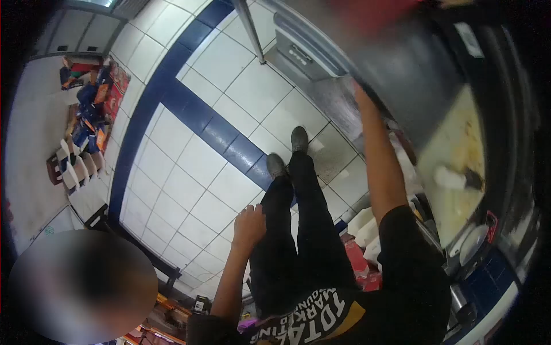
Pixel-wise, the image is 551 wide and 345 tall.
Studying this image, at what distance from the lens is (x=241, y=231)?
1.364ft

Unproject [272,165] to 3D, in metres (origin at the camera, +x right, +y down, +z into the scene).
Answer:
(-0.022, -0.039, 1.110)

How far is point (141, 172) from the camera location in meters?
1.157

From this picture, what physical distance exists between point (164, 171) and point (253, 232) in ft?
3.550

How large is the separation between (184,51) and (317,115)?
96.5 centimetres

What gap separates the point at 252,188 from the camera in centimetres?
118.3

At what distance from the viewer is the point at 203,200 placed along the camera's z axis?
124.3cm

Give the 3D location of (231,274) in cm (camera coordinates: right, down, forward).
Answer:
(-10.5, 24.3, 35.6)

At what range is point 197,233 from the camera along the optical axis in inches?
54.73

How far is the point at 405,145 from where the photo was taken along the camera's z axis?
0.735 feet

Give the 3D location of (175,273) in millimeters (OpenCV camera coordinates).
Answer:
(-1241, 1247, 1642)

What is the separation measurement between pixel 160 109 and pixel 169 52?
16.24 inches

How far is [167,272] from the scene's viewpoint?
1.648 meters

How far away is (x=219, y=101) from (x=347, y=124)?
76.7cm

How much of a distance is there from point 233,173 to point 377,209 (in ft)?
3.180

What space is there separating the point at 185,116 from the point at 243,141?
432mm

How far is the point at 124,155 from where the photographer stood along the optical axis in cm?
108.0

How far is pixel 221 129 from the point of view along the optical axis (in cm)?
103.7
